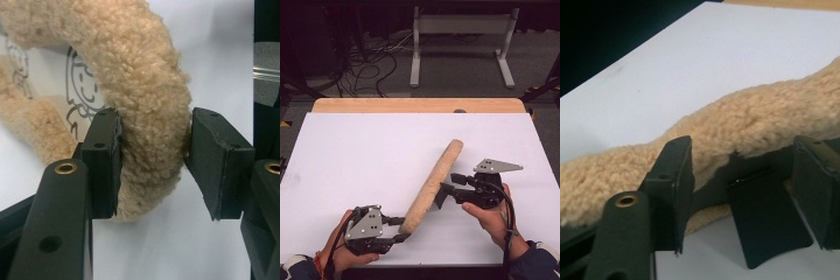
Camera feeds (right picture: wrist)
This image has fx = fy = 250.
- Tell me how far into the scene point (751, 29) sits, measured from the camera. [metres] Format: JSON
- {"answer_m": 0.423}
- From the viewpoint of this shot, is point (706, 246) under 0.4 m away? Format: JSON
- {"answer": true}
- Not the pixel distance, the real one: how far is point (751, 29) from point (706, 246), in metres? Format: JSON
- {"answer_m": 0.359}
